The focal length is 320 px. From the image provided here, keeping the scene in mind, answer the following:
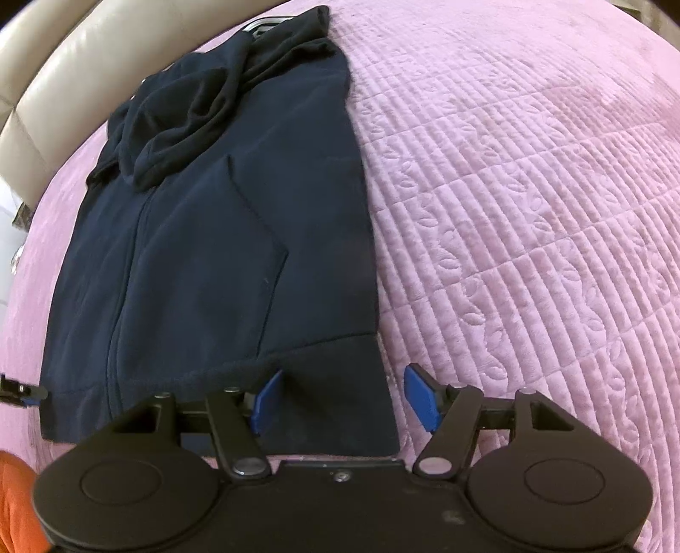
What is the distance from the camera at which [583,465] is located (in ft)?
0.138

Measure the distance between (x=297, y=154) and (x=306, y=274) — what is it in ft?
0.357

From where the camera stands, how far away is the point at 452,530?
0.035m

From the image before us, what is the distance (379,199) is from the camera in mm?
198

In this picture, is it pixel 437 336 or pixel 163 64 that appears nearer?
pixel 437 336

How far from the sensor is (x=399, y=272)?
0.565 ft

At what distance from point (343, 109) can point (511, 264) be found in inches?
7.37

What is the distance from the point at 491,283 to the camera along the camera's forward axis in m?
0.151

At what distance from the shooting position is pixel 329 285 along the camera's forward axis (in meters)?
0.172

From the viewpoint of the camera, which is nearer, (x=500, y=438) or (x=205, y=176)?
(x=500, y=438)

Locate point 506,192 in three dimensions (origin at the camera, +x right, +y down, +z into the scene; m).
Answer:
(0.101, -0.053, 0.170)

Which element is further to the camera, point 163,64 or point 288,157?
point 163,64

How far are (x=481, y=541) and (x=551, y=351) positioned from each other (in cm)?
12.5

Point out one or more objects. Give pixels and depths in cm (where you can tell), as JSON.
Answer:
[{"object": "orange sleeve", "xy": [12, 502]}, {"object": "hoodie", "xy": [212, 254], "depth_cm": 21.4}, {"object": "beige padded headboard", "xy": [64, 84]}, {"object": "pink bedspread", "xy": [532, 213], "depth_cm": 15.9}]

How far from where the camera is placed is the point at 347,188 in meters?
0.203

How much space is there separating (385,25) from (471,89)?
0.724ft

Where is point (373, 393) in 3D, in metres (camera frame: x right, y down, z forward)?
(0.015, 0.050, 0.130)

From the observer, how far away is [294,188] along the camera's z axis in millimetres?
216
